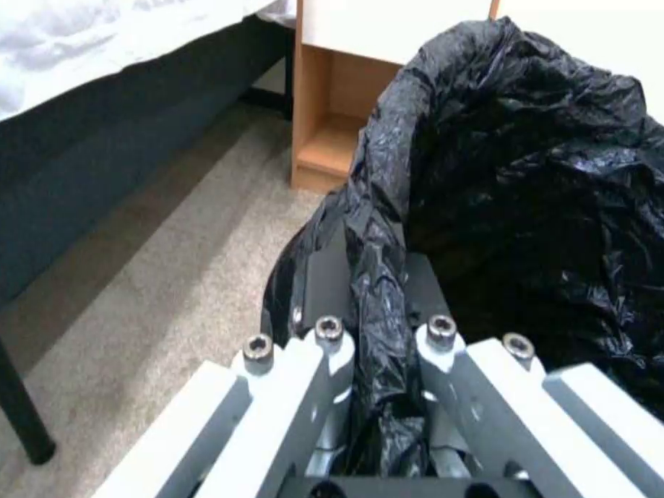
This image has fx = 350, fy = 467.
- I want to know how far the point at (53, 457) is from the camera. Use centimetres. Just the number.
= 44.9
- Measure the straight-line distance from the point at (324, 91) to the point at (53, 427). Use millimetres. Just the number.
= 839
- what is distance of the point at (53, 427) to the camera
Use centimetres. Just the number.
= 47.2
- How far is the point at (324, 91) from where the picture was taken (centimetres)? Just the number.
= 102.1
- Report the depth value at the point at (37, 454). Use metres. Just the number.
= 0.436
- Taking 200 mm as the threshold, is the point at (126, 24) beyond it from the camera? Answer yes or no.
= Yes.
